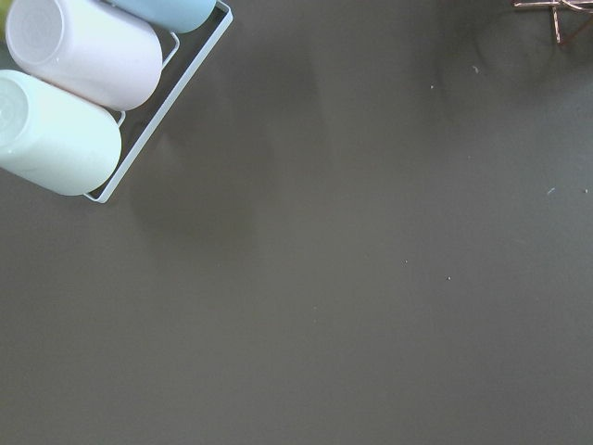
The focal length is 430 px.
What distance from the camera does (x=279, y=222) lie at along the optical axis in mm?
409

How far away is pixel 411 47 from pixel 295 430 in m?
0.38

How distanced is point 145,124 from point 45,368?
0.817 ft

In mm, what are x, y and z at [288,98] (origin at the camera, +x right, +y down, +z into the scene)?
(-8, -123, 421)

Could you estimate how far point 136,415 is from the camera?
1.295 ft

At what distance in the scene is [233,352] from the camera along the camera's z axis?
0.40m

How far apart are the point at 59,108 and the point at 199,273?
7.26 inches

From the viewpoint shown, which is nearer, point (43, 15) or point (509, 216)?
point (43, 15)

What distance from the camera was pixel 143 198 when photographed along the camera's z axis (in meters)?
0.42

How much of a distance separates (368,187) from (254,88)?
148 millimetres

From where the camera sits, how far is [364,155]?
1.356 feet

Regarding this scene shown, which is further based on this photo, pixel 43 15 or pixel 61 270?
pixel 61 270

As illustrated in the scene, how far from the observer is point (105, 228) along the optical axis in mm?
414

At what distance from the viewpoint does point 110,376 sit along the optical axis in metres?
0.40

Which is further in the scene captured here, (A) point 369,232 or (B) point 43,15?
(A) point 369,232

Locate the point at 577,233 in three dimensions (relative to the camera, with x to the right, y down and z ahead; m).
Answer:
(0.261, 0.008, 0.400)

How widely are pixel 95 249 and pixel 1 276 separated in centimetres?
9.5

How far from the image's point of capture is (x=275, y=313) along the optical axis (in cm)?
40.0

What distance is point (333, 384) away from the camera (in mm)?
392

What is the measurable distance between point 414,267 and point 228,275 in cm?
17.4

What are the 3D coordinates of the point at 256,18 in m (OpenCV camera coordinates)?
(-0.041, -0.207, 0.431)
